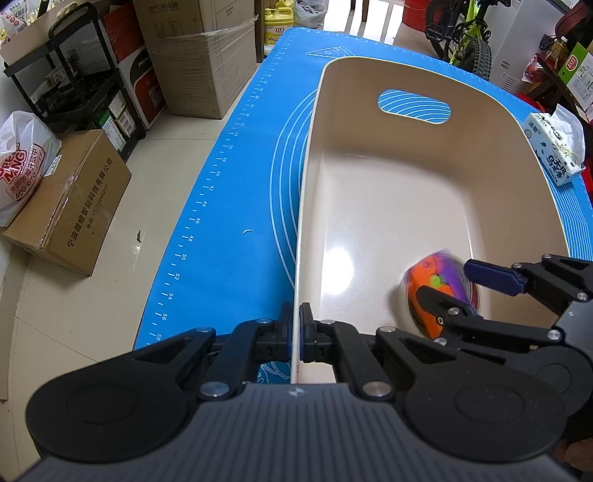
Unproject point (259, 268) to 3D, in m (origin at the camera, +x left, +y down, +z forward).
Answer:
(0.035, 0.023, 0.244)

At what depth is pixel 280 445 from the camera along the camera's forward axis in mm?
40

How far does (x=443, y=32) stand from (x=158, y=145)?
115.6cm

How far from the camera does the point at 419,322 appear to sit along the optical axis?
0.670 ft

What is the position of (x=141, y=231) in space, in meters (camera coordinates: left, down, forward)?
(0.483, -0.036, 0.757)

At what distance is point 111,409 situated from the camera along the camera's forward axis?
0.04 metres

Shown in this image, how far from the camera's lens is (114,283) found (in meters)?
0.69

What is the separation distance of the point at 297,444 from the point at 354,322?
0.20m

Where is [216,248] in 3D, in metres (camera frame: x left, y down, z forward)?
(0.076, 0.005, 0.249)

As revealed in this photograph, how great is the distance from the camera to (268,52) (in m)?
1.10

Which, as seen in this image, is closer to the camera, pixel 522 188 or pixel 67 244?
pixel 522 188

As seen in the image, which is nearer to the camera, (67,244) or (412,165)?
(412,165)

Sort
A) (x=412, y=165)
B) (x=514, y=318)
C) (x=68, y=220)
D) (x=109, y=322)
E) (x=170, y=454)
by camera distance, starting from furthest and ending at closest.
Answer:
1. (x=109, y=322)
2. (x=68, y=220)
3. (x=412, y=165)
4. (x=514, y=318)
5. (x=170, y=454)

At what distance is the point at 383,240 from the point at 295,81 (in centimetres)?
26.8

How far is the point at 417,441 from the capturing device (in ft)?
0.13

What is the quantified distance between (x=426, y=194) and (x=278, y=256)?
0.18 metres

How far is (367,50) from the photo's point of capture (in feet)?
1.35

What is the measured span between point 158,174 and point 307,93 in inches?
27.51

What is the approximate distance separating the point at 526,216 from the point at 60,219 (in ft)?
2.93

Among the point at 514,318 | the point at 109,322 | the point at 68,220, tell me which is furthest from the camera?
the point at 109,322

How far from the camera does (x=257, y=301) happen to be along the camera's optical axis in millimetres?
232

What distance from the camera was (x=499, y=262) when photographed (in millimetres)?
221

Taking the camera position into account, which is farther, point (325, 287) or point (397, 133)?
point (397, 133)
